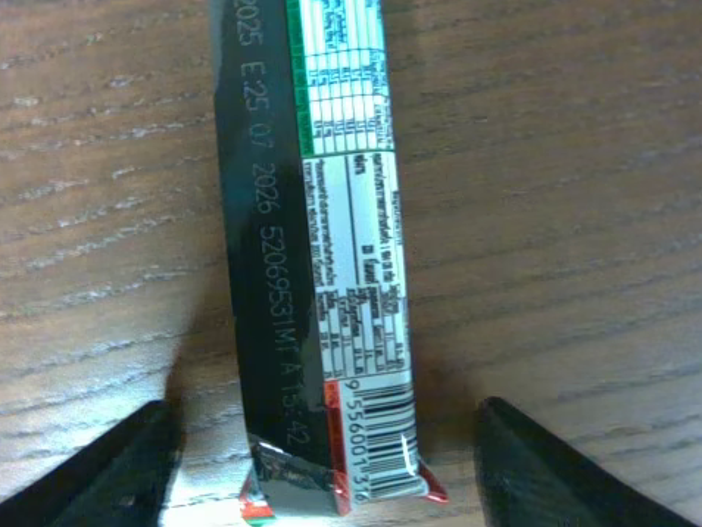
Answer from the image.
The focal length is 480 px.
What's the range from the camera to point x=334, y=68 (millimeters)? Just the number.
72
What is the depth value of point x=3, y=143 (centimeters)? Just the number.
8.9
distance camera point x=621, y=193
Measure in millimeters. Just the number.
98
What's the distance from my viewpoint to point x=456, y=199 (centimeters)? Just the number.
9.6
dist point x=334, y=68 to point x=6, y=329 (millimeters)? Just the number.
83
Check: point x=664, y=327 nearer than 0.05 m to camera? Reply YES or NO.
NO
